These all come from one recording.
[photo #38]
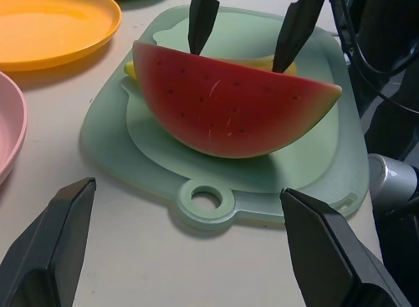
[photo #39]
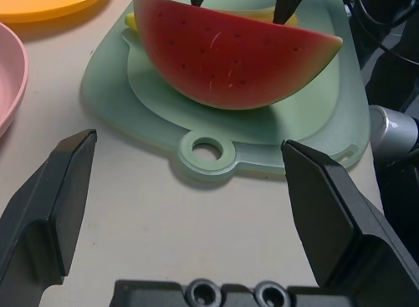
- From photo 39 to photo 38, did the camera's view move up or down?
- up
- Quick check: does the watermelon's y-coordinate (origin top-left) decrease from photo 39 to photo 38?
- no
